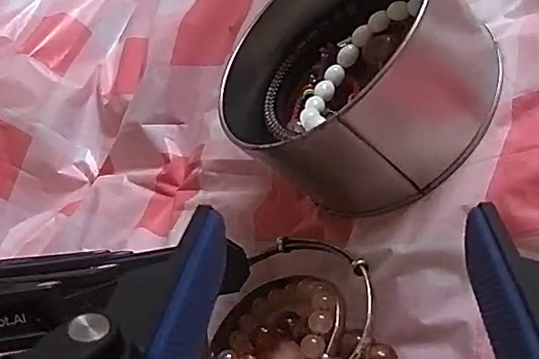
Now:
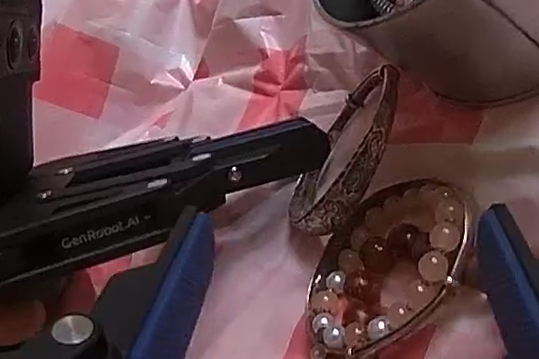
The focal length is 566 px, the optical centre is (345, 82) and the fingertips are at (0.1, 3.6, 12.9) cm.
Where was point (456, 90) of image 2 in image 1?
[332, 202]
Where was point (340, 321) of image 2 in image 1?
out of view
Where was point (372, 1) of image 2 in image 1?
[268, 126]
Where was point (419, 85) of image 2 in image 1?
[301, 196]
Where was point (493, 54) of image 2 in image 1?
[364, 177]
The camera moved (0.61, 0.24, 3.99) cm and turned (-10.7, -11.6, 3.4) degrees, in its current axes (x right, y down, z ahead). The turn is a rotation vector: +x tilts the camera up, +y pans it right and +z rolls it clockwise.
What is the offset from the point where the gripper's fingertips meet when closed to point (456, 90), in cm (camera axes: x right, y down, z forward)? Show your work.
Same point in image 1: (332, 202)
Lens distortion: small
Corrected for the turn = (332, 202) rotated by (10.7, 11.6, -3.4) degrees = (451, 92)
Shift in x = 451 − 456 = -5 px, too small to triangulate
Estimated depth ≈ 16.3 cm
Right of the camera = (x − centre x) × depth ÷ focal length = (456 − 345) × 16.3 ÷ 566 = 3.2 cm
Down from the camera = (y − centre y) × depth ÷ focal length = (90 − 82) × 16.3 ÷ 566 = 0.2 cm
From the fingertips = (right, down, depth) − fingertips = (3.2, 0.2, 16.3) − (0.1, 3.6, 12.9) = (3.1, -3.4, 3.4) cm
Between the fingers? no
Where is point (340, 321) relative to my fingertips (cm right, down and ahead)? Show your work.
Same point in image 1: out of view, so can't triangulate
Estimated depth ≈ 16.5 cm
Right of the camera ≈ -0.2 cm
Down from the camera ≈ 7.5 cm
From the fingertips = (right, down, depth) − fingertips = (-0.2, 7.5, 16.5) − (0.1, 3.6, 12.9) = (-0.3, 3.9, 3.6) cm
Between the fingers? no
